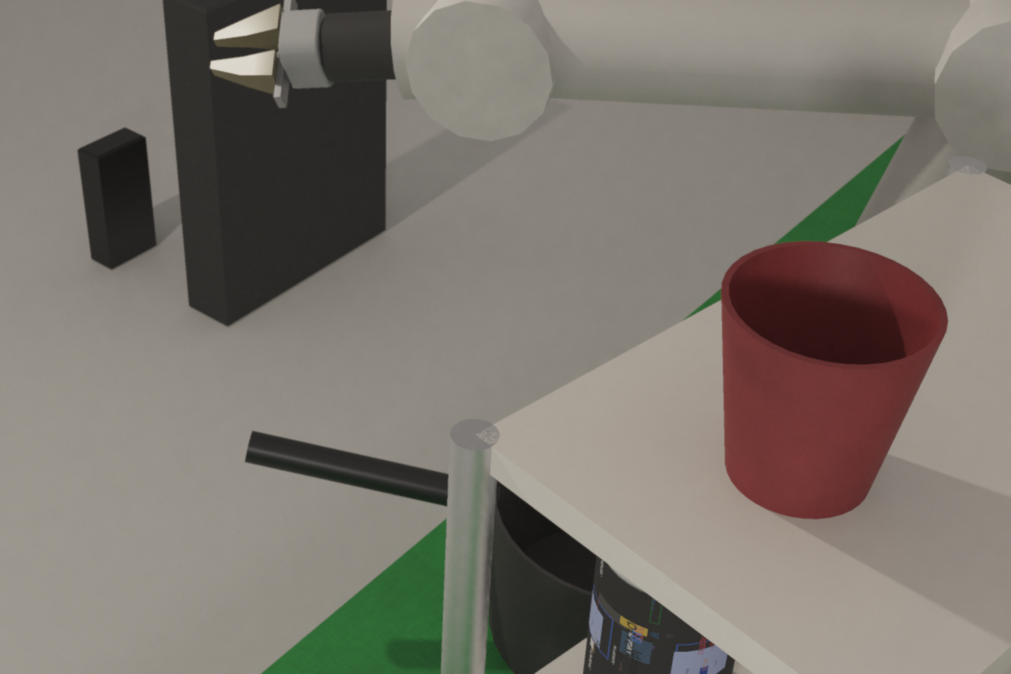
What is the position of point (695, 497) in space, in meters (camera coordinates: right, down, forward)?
(0.078, 0.066, 0.625)

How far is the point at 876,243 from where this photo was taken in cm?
79.2

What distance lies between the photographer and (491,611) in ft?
3.519

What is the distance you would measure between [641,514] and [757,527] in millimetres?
46

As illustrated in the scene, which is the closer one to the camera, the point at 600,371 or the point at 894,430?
the point at 894,430

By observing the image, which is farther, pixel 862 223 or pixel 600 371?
pixel 862 223

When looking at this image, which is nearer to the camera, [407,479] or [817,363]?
[817,363]

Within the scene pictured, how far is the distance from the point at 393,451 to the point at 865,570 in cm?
162.7

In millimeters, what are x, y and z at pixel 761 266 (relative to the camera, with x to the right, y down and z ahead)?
(104, -29, 621)

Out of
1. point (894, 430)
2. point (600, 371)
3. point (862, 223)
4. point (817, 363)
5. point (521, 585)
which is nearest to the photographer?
point (817, 363)

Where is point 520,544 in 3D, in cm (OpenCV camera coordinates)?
(1.1, 15.5, 113.9)

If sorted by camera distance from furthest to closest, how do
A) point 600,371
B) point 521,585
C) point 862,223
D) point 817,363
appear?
point 521,585 > point 862,223 > point 600,371 > point 817,363

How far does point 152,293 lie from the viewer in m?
2.479

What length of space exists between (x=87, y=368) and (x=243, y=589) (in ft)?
1.770

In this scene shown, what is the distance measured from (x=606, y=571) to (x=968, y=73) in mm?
431

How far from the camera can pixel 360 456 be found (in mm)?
1031

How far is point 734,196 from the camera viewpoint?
9.285 feet

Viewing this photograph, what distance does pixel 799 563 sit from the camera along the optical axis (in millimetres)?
597

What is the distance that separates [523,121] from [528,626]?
34.8cm

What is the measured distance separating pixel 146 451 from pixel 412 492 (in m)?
1.221

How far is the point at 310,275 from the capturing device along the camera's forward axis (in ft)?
8.325

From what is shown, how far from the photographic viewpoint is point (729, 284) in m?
0.599

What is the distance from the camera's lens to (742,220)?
2.761 meters
